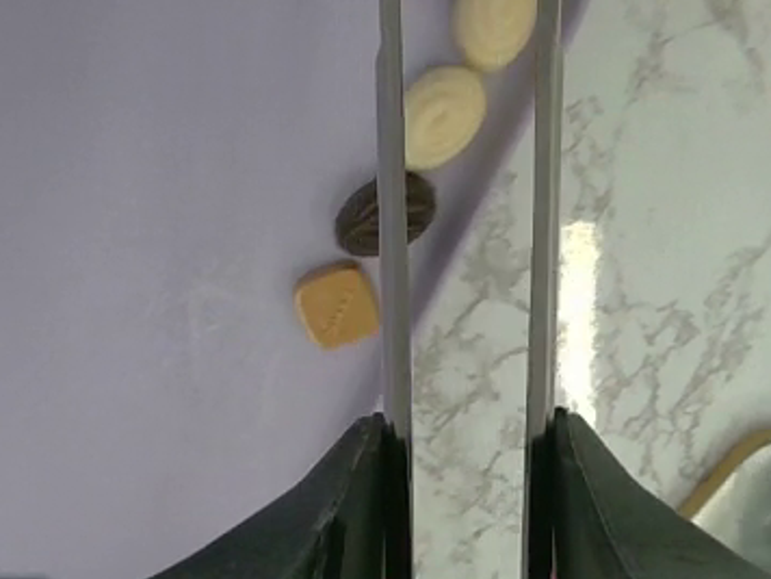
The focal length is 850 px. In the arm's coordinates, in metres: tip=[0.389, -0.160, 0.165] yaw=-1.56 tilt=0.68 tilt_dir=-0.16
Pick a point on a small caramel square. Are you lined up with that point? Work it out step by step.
Small caramel square: at (338, 309)
Where the gripper would land if lowered vertically: (413, 292)
Error right in the image ≈ -0.025 m
Error up in the image ≈ -0.004 m
Image right, in the arm's axes = (cos(yaw), sin(yaw)) = (cos(-1.56), sin(-1.56)) = (0.011, -1.000)
Image up, in the arm's axes = (-sin(yaw), cos(yaw)) = (1.000, 0.011)
Move = error right × image right + error up × image up = -0.025 × (0.011, -1.000) + (-0.004) × (1.000, 0.011) = (-0.004, 0.025) m
Target = tip + move = (0.389, -0.160) + (-0.004, 0.025) = (0.385, -0.135) m
Distance to move = √((-0.004)² + 0.025²) = 0.025 m
Lined up (within 0.02 m)? 0.025 ≥ 0.02, so no
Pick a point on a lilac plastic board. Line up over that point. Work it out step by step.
Lilac plastic board: at (79, 31)
Where the gripper would land if lowered vertically: (413, 292)
Error right in the image ≈ -0.101 m
Error up in the image ≈ 0.085 m
Image right, in the arm's axes = (cos(yaw), sin(yaw)) = (cos(-1.56), sin(-1.56)) = (0.011, -1.000)
Image up, in the arm's axes = (-sin(yaw), cos(yaw)) = (1.000, 0.011)
Move = error right × image right + error up × image up = -0.101 × (0.011, -1.000) + 0.085 × (1.000, 0.011) = (0.084, 0.102) m
Target = tip + move = (0.389, -0.160) + (0.084, 0.102) = (0.473, -0.058) m
Distance to move = √(0.084² + 0.102²) = 0.132 m
Lined up to begin with (within 0.02 m)? 0.132 ≥ 0.02, so no
